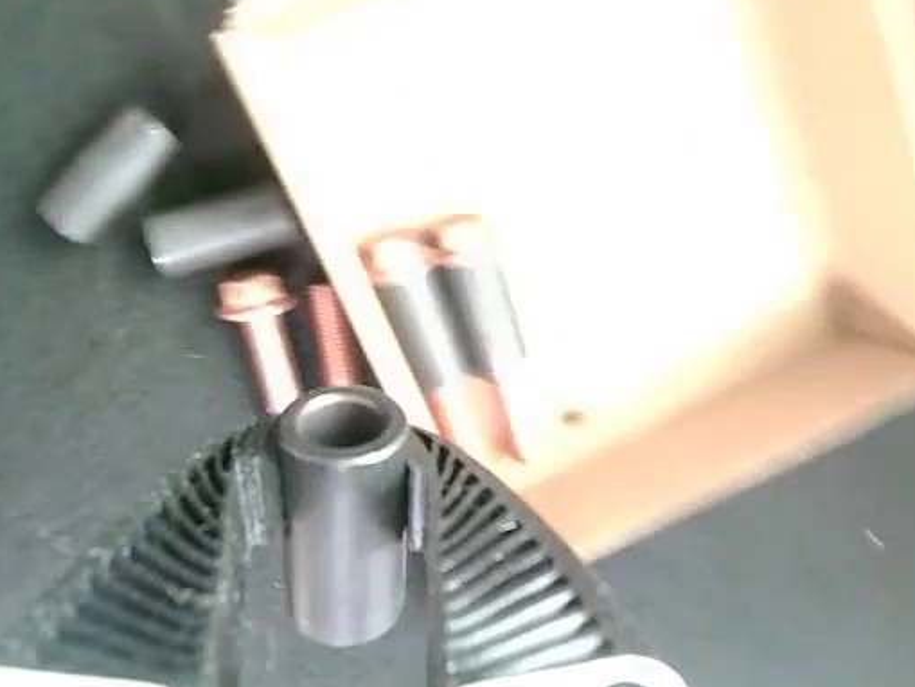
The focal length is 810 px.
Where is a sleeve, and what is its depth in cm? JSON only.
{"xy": [346, 527], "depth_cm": 12.1}
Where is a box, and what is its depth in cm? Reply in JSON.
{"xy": [655, 168], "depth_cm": 25.4}
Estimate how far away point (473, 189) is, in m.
0.242
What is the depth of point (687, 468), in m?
0.251
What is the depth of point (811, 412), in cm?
25.1
